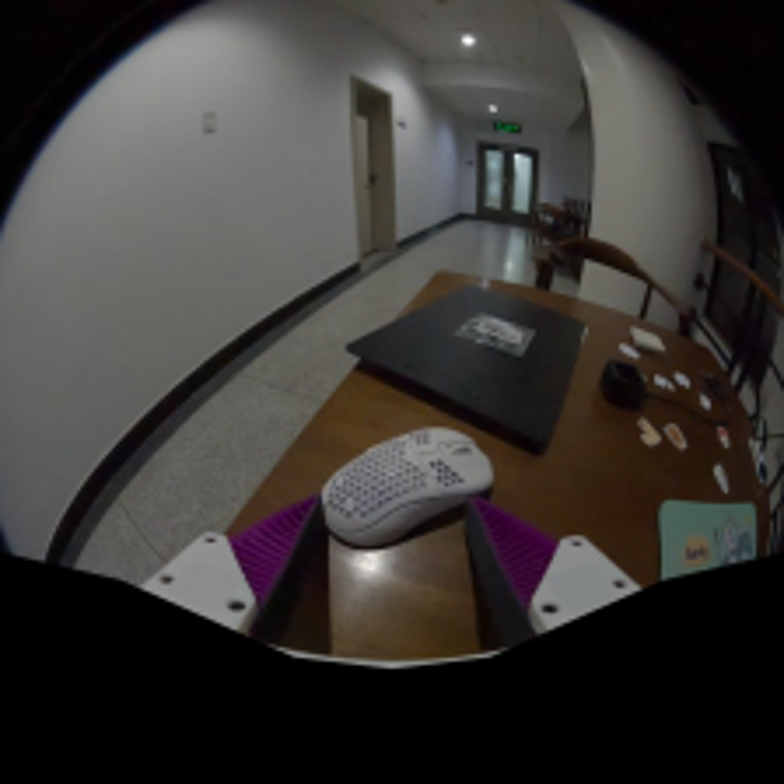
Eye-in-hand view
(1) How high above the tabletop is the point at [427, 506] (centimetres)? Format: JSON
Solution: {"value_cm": 1.6}
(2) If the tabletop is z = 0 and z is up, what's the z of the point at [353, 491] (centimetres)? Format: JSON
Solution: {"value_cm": 2.3}
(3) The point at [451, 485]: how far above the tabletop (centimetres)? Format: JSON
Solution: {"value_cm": 2.4}
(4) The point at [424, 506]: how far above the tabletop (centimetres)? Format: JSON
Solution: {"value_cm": 1.6}
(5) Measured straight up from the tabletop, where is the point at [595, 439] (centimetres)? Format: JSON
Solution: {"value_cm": 0.0}
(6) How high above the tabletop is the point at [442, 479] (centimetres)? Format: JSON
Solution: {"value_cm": 2.7}
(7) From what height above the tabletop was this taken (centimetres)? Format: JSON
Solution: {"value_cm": 19.5}
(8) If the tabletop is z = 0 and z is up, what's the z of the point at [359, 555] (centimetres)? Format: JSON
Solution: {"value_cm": 0.0}
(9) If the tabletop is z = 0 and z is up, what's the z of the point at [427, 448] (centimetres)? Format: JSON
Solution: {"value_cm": 3.2}
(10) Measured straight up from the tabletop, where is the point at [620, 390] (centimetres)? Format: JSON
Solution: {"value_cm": 1.9}
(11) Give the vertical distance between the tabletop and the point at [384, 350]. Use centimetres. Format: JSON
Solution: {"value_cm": 1.5}
